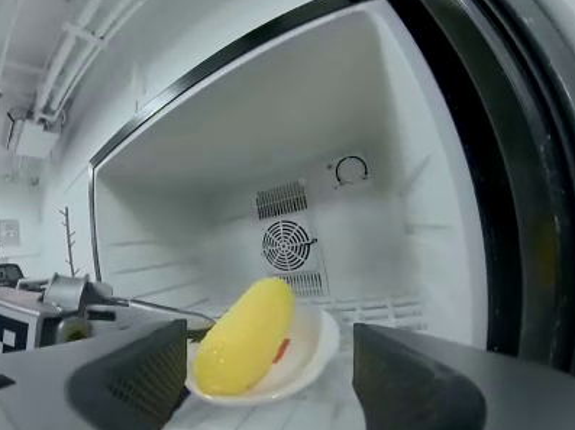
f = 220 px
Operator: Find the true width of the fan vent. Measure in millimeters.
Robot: 79
